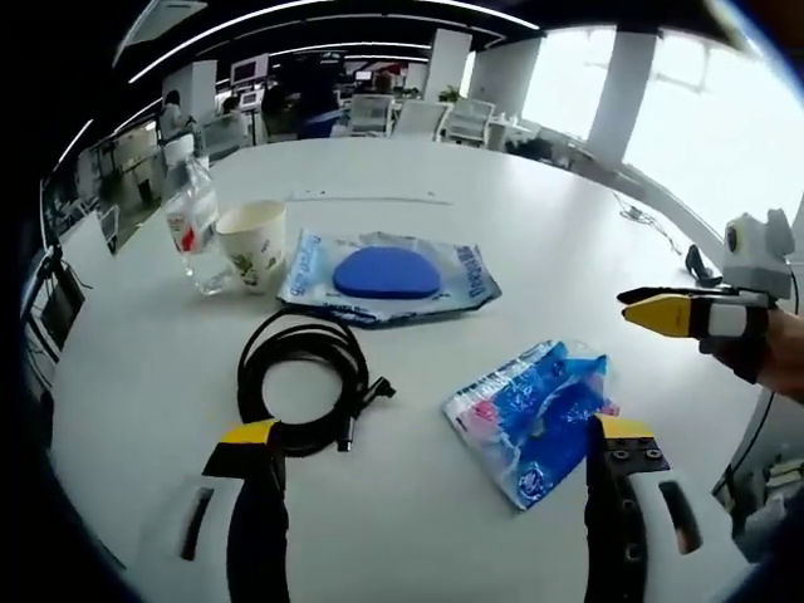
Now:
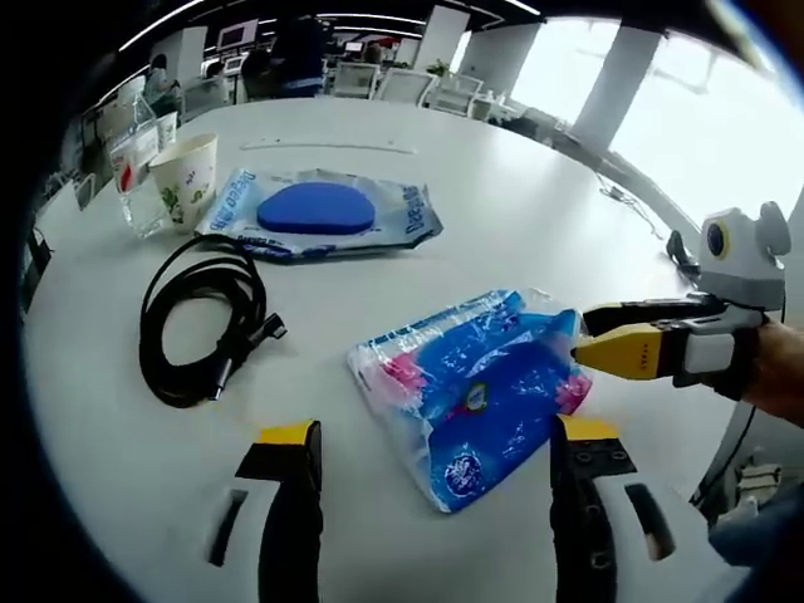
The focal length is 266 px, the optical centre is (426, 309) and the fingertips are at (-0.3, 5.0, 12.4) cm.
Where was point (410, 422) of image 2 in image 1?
[502, 451]
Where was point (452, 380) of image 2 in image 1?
[527, 419]
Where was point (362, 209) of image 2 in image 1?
[428, 274]
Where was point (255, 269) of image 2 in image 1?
[353, 337]
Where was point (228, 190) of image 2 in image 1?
[299, 255]
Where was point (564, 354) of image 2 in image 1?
[599, 389]
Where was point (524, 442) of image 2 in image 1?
[572, 457]
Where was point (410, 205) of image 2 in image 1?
[468, 268]
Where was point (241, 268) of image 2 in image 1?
[335, 334]
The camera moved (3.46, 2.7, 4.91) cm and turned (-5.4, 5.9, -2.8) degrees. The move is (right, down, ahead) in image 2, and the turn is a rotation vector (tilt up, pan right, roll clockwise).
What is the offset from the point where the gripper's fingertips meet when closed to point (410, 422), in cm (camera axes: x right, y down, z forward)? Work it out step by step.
Match in image 1: (502, 451)
Lens distortion: too large to triangulate
Depth by eye ≈ 11.3 cm
Right of the camera ≈ -0.7 cm
Down from the camera ≈ 5.1 cm
Offset = (right, down, depth) - fingertips = (-0.7, 5.1, 11.3) - (-0.3, 5.0, 12.4) = (-0.4, 0.1, -1.1) cm
Between the fingers? yes
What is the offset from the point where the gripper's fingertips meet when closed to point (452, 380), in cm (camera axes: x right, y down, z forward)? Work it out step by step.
Match in image 1: (527, 419)
Lens distortion: too large to triangulate
Depth by eye ≈ 14.9 cm
Right of the camera = (x - centre x) * depth / focal length = (452 - 426) * 14.9 / 266 = 1.5 cm
Down from the camera = (y - centre y) * depth / focal length = (380 - 309) * 14.9 / 266 = 4.0 cm
Offset = (right, down, depth) - fingertips = (1.5, 4.0, 14.9) - (-0.3, 5.0, 12.4) = (1.8, -1.0, 2.5) cm
Between the fingers? no
